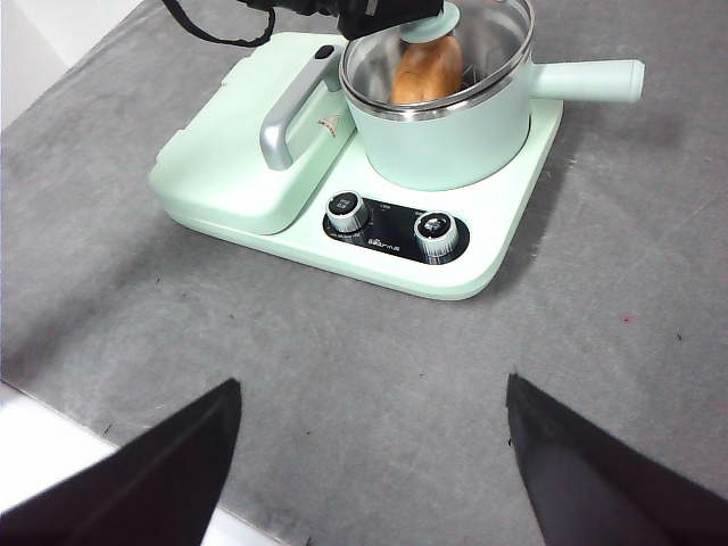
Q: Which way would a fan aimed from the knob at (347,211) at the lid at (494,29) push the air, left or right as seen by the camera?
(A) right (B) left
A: A
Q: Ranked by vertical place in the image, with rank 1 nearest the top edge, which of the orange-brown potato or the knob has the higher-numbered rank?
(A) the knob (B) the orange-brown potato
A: A
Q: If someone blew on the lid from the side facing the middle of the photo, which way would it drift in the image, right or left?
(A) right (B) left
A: A
